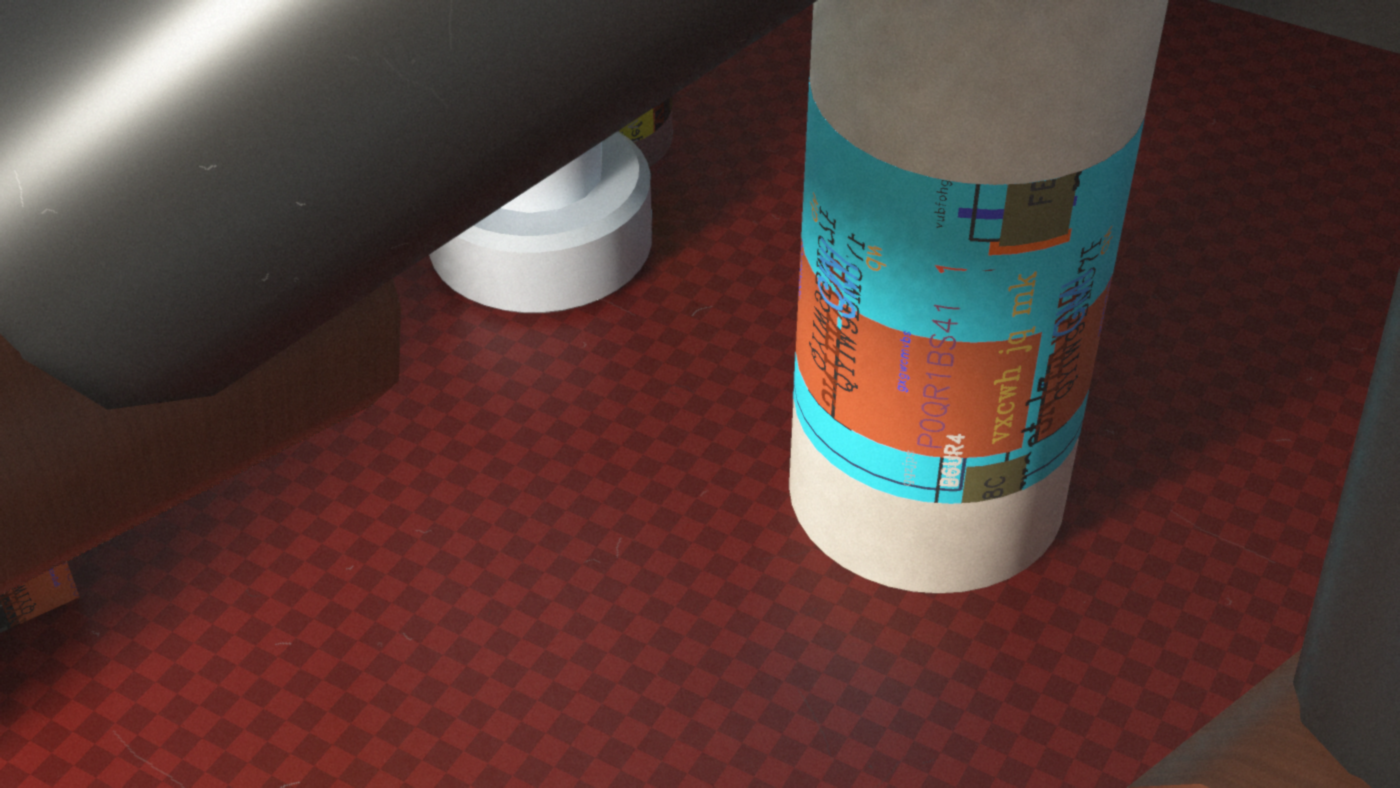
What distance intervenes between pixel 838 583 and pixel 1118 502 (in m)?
0.097

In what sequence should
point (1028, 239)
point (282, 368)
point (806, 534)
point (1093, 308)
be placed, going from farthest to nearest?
point (806, 534)
point (1093, 308)
point (1028, 239)
point (282, 368)

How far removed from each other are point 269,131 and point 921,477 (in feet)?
1.080

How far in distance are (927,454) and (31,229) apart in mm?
320

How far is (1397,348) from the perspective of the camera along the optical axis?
25.4 centimetres

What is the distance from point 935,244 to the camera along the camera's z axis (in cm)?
46.5

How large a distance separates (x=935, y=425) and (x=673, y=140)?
254 millimetres

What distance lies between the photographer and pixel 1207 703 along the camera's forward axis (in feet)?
1.728

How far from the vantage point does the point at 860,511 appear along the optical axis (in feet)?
1.781

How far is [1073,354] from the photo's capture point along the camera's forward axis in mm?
504

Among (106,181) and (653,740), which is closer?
(106,181)

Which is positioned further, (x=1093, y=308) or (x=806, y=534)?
(x=806, y=534)

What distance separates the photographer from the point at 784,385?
0.622 m

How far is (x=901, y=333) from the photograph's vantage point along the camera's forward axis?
0.489 meters

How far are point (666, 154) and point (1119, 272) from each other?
0.180 metres

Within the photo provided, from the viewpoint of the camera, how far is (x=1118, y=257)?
2.204ft

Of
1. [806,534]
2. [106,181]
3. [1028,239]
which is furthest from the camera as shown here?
[806,534]

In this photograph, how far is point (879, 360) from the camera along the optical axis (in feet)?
1.637

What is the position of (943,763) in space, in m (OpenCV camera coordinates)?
(0.068, 0.103, 0.512)

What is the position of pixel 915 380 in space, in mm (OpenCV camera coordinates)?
(59, -4, 498)

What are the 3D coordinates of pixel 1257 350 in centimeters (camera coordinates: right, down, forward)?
(19.3, -1.5, 63.5)
